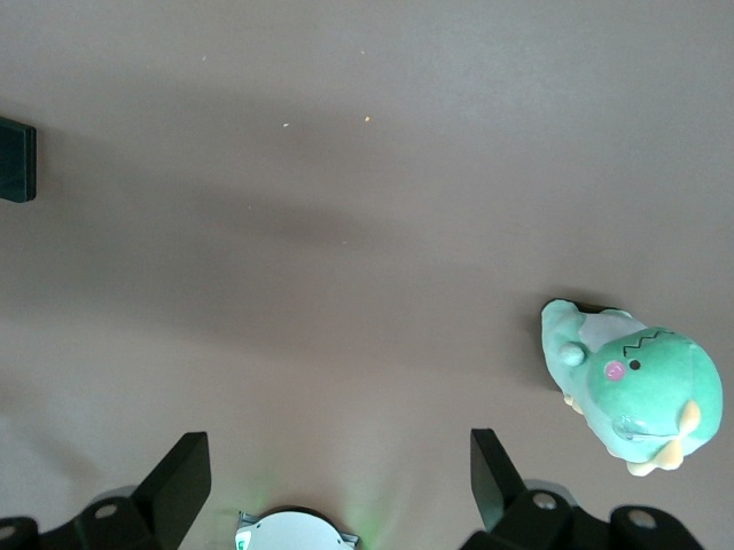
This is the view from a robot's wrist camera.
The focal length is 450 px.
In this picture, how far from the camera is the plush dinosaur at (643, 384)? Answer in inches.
14 inches.
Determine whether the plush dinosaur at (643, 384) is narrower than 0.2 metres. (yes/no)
Yes.
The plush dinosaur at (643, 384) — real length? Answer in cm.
18 centimetres.
